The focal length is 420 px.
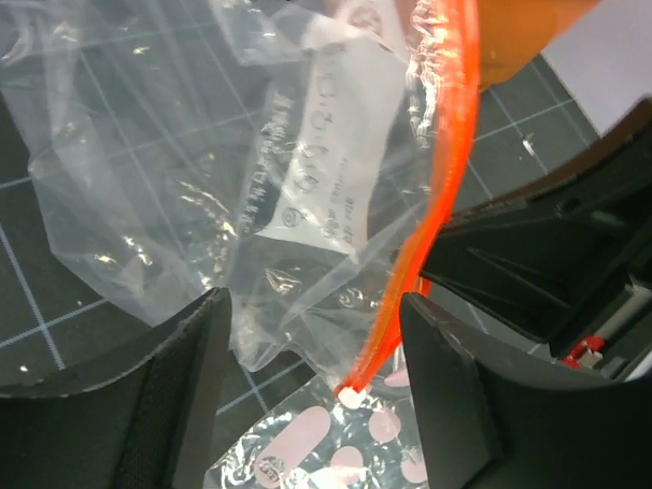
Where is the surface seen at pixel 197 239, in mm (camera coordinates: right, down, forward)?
(-100, -4, 329)

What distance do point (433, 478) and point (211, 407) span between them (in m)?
0.064

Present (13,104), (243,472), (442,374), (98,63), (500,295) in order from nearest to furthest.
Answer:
(442,374) → (500,295) → (243,472) → (13,104) → (98,63)

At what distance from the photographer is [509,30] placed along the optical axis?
15.43 inches

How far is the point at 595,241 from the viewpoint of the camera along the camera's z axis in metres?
0.164

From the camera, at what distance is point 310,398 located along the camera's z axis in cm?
31.0

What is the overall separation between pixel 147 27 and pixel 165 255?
0.209 meters

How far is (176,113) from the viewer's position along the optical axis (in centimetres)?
36.0

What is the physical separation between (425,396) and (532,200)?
10.4 cm

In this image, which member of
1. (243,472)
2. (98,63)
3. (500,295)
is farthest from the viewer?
(98,63)

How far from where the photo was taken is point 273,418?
0.978 ft

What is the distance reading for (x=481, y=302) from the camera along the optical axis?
19.5 cm

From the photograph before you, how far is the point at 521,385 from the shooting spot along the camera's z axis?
6.3cm

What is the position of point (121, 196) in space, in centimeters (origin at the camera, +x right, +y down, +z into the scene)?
(-15.8, -3.7, 32.3)

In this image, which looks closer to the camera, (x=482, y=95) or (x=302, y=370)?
(x=302, y=370)

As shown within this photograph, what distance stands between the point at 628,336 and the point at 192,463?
16.4 centimetres

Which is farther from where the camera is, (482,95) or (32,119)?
(482,95)

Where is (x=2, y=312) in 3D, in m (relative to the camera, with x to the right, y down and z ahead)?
(-0.211, 0.044, 0.272)

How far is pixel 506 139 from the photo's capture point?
502 millimetres

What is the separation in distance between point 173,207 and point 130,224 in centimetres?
3.4

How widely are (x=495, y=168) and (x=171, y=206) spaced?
1.151 feet

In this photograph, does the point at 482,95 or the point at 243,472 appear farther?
the point at 482,95

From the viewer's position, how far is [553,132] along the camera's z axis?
0.540m
